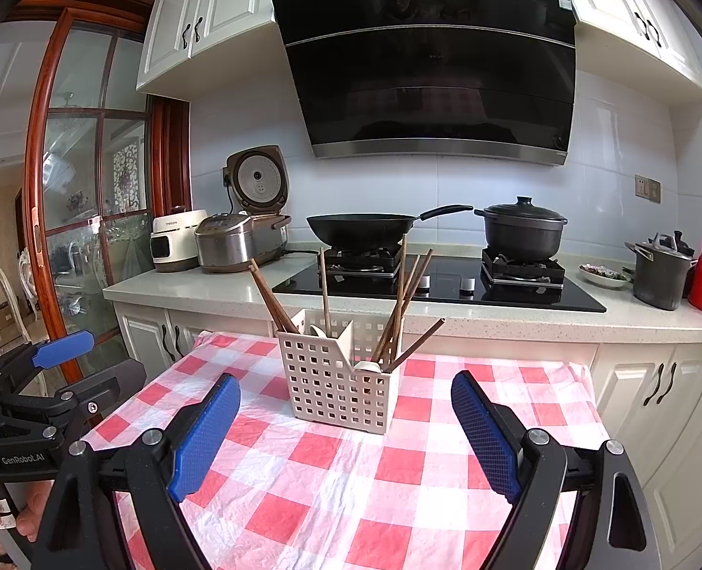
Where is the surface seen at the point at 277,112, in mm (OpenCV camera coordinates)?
(-304, -736, 1072)

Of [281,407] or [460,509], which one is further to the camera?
[281,407]

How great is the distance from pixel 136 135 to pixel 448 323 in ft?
5.164

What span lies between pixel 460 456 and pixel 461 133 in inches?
35.36

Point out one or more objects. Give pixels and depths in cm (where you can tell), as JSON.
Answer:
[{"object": "cream perforated utensil holder", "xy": [339, 382], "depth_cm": 35.5}, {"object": "glass door", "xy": [81, 212]}, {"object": "checked cloth", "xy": [344, 499], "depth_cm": 26.7}]

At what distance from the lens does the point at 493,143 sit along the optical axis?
810 mm

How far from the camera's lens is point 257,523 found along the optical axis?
22.8cm

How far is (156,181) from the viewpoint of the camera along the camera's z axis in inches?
46.08

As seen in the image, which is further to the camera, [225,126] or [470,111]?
[225,126]

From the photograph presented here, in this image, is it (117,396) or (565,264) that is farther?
(565,264)

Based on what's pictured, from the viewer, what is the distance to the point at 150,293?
0.749m

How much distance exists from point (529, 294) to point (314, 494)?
0.604 metres

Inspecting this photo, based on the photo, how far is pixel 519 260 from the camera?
2.230 ft

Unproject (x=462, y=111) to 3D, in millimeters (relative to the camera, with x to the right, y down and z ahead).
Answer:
(348, -546, 761)

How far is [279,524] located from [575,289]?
2.662 feet

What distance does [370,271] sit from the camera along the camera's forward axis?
77.8 centimetres

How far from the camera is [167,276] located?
0.947 meters

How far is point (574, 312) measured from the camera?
0.496 meters
